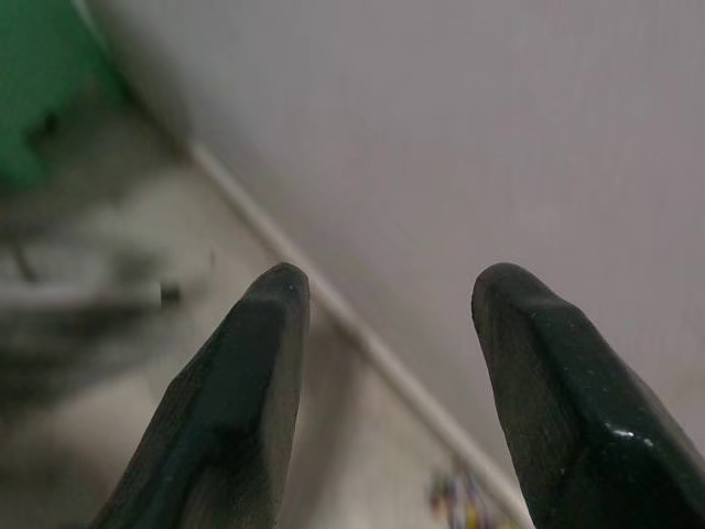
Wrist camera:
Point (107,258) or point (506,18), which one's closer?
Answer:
point (506,18)
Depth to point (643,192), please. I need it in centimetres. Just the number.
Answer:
17.9
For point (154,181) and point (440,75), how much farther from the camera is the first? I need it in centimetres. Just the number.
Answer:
62.5
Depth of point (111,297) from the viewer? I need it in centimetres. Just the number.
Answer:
79.2
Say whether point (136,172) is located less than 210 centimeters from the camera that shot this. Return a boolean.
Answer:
True
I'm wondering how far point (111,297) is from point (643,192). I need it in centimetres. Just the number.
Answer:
82.6
